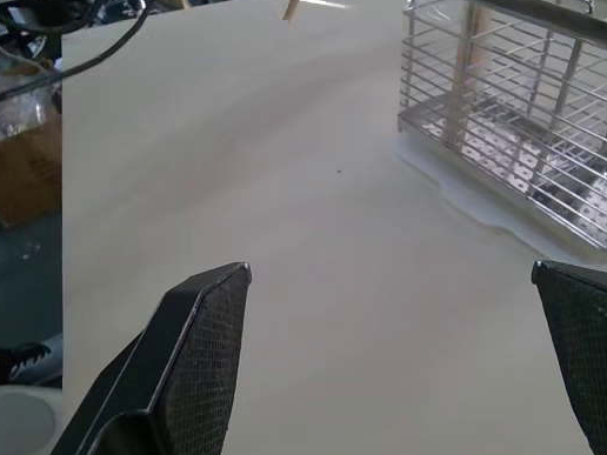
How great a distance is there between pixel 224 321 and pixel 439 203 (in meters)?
0.279

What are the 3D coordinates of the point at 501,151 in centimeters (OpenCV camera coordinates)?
(13.9, -5.4, 32.1)

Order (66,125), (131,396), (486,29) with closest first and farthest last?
1. (131,396)
2. (486,29)
3. (66,125)

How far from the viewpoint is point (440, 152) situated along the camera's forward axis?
1.163ft

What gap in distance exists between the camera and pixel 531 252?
294mm

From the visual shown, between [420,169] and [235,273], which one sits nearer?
[235,273]

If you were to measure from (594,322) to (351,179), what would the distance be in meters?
0.295

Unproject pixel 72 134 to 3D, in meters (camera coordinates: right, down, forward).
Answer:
(-0.220, -0.088, 0.450)

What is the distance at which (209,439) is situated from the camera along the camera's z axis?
0.072 m

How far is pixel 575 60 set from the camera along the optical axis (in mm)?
229

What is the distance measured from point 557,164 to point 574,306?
237mm

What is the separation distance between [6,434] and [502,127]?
18.12 inches

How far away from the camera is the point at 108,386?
0.060 metres

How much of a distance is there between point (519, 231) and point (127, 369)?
0.293m

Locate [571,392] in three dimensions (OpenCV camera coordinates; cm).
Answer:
(4.9, 3.0, 8.2)

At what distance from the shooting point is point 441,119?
37.0 cm

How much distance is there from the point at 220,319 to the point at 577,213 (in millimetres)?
255

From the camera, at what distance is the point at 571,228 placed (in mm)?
273

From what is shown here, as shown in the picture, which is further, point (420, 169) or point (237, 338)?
point (420, 169)

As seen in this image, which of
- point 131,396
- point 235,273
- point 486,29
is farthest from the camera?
point 486,29

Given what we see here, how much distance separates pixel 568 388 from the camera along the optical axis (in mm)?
83

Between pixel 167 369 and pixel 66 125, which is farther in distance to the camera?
pixel 66 125

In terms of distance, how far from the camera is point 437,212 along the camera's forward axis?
0.330 meters
